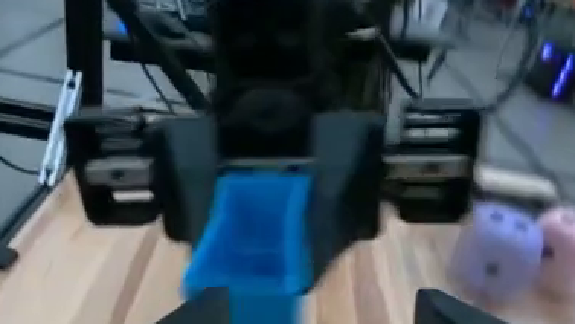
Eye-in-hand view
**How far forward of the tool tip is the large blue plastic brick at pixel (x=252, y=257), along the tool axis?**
2.1 inches

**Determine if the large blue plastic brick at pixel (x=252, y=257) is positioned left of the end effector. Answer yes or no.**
yes

